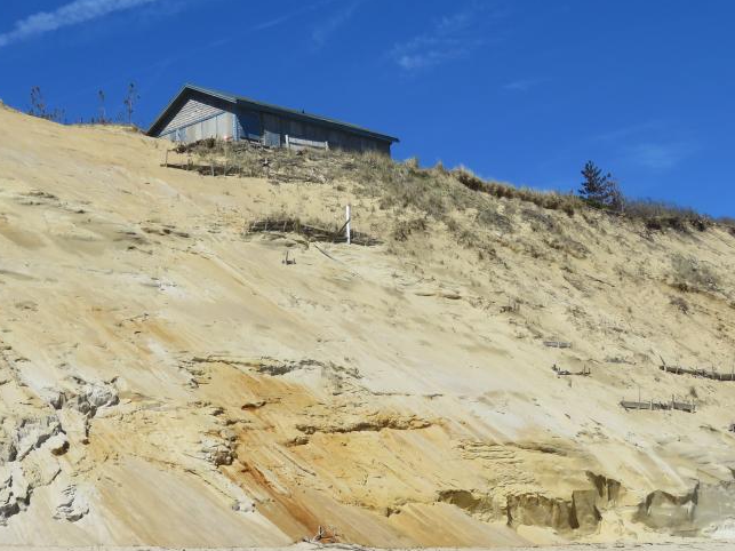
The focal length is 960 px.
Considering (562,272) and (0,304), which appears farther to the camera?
(562,272)

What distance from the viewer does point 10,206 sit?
15214mm

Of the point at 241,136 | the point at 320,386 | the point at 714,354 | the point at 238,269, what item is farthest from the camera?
the point at 241,136

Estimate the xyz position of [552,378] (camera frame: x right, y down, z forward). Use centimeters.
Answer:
(311, 174, 1632)

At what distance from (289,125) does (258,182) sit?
20.5ft

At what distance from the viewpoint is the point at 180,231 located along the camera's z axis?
16865 mm

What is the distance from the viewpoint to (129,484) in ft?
32.4

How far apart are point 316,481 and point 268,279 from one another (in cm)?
555

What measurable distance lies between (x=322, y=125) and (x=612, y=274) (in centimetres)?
987

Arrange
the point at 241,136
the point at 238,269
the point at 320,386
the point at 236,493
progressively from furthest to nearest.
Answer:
the point at 241,136 → the point at 238,269 → the point at 320,386 → the point at 236,493

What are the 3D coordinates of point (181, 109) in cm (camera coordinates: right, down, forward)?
(-558, -498, 2849)

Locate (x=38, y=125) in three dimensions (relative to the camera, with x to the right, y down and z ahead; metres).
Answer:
(-7.56, -3.46, 21.68)

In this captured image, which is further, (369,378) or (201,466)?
(369,378)

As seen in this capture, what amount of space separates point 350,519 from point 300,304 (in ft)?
17.3

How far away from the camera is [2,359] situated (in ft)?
35.2

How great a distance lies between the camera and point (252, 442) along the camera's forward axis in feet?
37.4

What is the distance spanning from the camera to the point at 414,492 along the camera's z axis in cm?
1193

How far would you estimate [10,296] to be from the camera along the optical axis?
12190 mm

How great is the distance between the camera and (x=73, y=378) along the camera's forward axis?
1095 centimetres

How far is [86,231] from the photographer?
15.3 meters

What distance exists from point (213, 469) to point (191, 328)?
3014 millimetres

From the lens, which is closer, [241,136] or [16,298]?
[16,298]

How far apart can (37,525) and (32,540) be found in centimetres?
20
